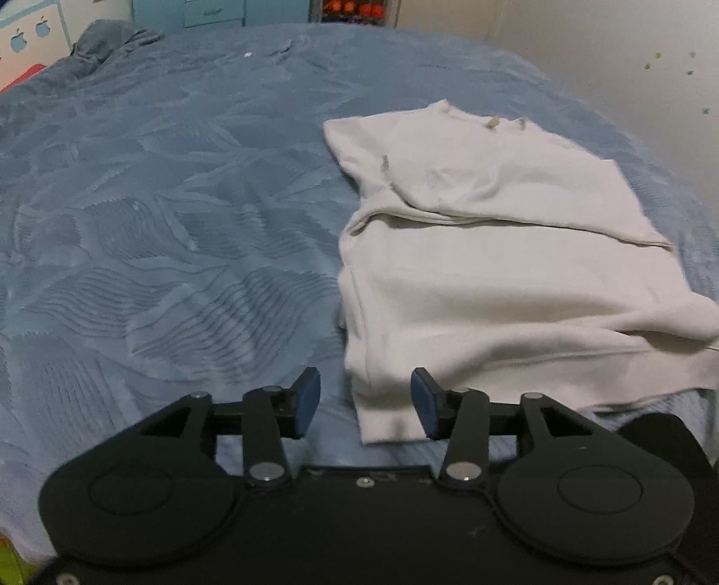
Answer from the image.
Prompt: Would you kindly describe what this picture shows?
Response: A white garment lies partly folded on a blue textured bed cover, with a black two-fingered gripper in the foreground and teal cabinets in the background.

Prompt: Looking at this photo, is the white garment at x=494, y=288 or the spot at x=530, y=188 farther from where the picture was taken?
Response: My answer is the spot at x=530, y=188.

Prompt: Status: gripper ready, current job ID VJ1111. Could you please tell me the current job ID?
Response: The current job ID is VJ1111.

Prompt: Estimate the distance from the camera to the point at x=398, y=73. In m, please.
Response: Close to 0.591 metres.

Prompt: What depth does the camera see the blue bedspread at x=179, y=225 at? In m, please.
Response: That's 0.284 metres.

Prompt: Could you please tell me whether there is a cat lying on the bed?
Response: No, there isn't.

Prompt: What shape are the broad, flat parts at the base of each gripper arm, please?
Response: They are rounded, like discs.

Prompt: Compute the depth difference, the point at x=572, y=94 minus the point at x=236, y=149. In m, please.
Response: Around 0.332 metres deeper.

